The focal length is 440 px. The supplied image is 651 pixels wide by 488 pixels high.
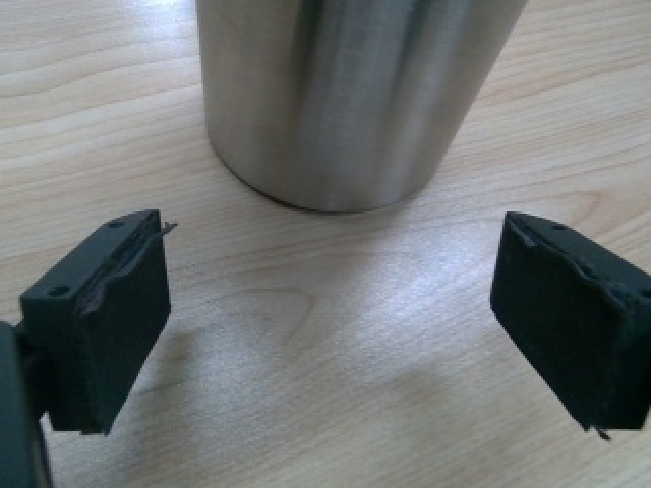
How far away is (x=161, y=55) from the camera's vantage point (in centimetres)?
17.4

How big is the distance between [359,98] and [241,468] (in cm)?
9.1

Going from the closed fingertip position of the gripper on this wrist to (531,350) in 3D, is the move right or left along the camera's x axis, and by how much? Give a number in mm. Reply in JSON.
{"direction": "right", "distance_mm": 38}

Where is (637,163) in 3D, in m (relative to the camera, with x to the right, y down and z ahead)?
(0.122, -0.031, 0.178)

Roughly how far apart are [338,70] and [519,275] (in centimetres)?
6.1

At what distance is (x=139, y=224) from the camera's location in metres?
0.087

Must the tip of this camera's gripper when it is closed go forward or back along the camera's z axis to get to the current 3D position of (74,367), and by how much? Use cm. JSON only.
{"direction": "back", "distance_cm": 4.6}

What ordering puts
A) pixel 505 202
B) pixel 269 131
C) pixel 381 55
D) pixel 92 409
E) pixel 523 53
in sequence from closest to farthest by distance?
pixel 92 409
pixel 381 55
pixel 269 131
pixel 505 202
pixel 523 53

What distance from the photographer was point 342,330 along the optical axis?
0.397ft

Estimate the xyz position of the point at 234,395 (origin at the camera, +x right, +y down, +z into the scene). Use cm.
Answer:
(-2.2, 3.7, 10.7)

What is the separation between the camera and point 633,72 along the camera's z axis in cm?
21.6

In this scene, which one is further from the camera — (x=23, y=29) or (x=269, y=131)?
(x=23, y=29)

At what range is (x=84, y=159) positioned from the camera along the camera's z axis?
14.0 centimetres

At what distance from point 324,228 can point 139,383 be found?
0.068 metres

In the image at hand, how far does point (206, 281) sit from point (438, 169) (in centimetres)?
9.1

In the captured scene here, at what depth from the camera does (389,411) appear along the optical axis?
0.363 feet

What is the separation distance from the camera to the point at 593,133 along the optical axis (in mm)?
185

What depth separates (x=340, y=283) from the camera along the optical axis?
12.9cm

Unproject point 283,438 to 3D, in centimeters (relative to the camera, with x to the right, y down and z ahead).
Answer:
(-1.0, 4.6, 10.4)

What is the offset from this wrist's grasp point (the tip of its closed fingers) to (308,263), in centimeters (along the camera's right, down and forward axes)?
(-0.9, 0.4, 1.9)

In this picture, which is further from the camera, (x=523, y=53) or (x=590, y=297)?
(x=523, y=53)

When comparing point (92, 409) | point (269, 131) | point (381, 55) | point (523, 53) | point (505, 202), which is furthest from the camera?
point (523, 53)

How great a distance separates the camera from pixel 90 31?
177mm

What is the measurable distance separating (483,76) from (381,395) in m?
0.089

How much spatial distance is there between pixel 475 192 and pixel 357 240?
0.049m

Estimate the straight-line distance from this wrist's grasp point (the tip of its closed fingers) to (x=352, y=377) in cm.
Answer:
3.2

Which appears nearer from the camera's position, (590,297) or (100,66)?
(590,297)
